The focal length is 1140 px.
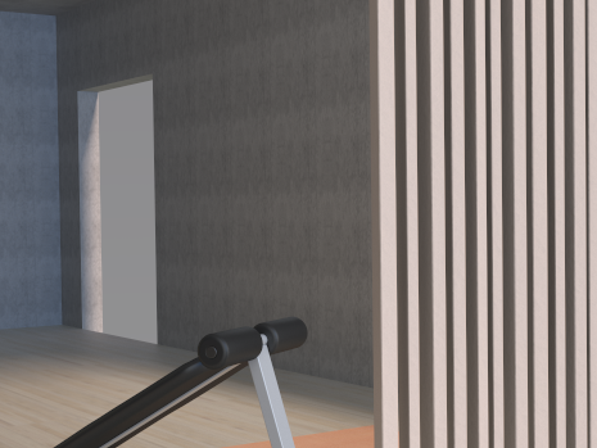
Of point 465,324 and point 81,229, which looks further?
point 81,229

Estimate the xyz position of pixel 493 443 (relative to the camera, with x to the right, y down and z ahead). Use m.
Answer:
(0.21, 0.23, 1.20)

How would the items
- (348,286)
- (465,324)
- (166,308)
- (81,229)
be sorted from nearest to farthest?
(465,324), (348,286), (166,308), (81,229)

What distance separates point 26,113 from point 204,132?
2718 millimetres

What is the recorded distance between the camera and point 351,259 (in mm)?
6580

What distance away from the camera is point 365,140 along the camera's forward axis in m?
6.45

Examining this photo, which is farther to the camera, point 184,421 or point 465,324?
point 184,421

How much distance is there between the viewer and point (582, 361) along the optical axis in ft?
4.16

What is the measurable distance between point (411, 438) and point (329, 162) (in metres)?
5.63

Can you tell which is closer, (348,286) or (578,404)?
(578,404)

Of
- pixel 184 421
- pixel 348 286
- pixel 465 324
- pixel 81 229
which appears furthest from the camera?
pixel 81 229

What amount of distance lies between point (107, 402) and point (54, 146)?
180 inches

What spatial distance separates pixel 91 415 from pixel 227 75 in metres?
2.86

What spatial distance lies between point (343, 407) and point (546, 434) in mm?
4644

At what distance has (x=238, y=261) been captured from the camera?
764 cm

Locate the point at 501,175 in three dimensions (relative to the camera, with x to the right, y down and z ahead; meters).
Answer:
(0.21, -0.05, 1.20)

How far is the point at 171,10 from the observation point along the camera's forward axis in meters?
8.36

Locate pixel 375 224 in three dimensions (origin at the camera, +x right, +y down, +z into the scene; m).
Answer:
(0.08, 0.00, 1.15)

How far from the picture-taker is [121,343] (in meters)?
8.74

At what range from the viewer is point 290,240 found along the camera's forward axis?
23.3ft

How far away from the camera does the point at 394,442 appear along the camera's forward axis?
112 cm

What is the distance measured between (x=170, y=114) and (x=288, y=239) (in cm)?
180

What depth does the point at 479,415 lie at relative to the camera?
3.89ft
